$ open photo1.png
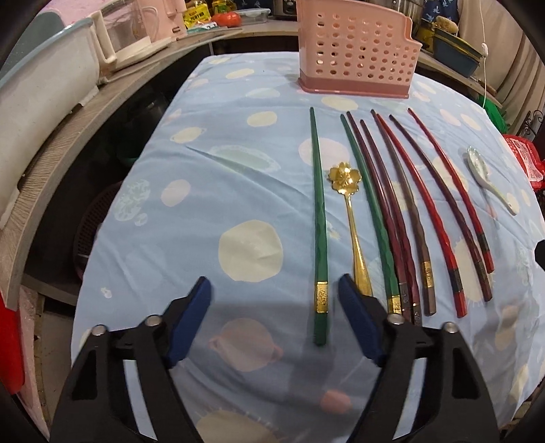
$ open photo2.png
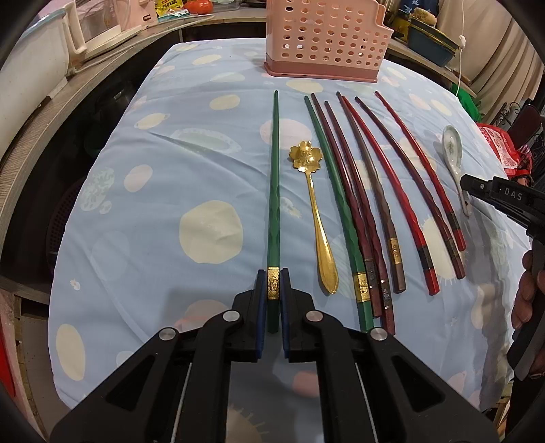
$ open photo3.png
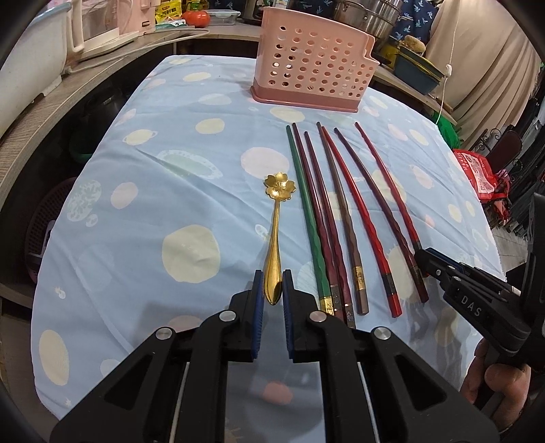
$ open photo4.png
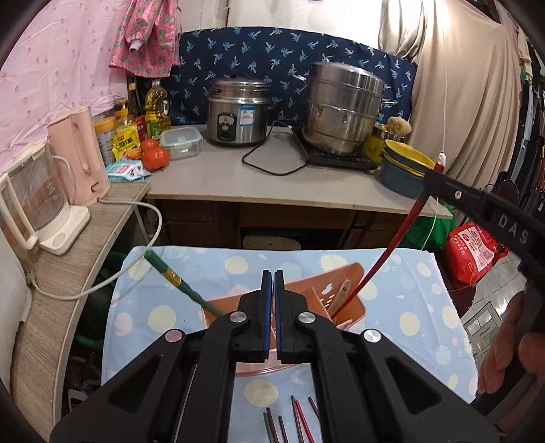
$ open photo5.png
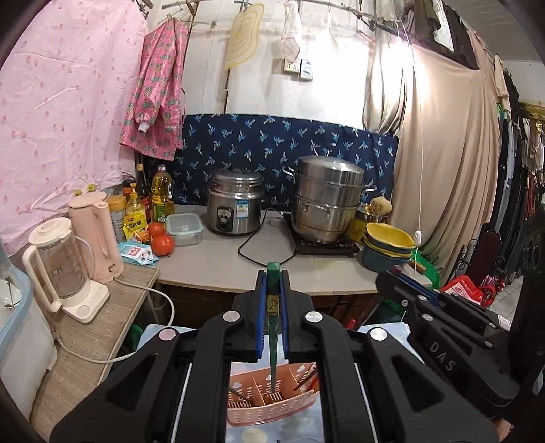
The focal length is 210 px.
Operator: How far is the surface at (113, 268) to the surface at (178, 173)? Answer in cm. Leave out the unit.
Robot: 70.9
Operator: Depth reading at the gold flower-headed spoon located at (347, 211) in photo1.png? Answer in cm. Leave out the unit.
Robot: 15.1
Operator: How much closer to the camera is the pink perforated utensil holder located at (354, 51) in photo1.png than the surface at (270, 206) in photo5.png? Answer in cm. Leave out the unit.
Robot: 99.7
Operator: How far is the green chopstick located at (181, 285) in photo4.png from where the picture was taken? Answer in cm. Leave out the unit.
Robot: 14.9
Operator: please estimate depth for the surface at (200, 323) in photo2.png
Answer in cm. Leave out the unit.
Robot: 10.9
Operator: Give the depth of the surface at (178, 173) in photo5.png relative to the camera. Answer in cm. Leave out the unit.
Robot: 105.5
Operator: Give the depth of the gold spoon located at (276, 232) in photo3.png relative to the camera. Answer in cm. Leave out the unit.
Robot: 16.3
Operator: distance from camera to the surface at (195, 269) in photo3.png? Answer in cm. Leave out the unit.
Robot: 13.8
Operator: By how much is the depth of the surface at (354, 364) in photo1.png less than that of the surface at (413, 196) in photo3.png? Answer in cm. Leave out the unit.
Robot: 12.7
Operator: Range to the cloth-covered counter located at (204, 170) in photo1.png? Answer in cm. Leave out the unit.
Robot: 18.1
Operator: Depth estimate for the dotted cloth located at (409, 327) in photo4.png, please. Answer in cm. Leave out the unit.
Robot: 30.0
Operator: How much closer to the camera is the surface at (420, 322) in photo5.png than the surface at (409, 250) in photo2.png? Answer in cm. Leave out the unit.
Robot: 5.2
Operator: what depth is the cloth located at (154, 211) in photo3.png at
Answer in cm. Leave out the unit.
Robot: 15.3
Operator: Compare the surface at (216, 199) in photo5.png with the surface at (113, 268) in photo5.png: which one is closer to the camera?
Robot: surface at (113, 268) in photo5.png
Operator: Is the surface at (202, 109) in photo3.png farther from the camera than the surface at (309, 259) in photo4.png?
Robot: No.
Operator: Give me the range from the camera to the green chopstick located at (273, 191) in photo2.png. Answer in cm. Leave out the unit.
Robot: 15.2
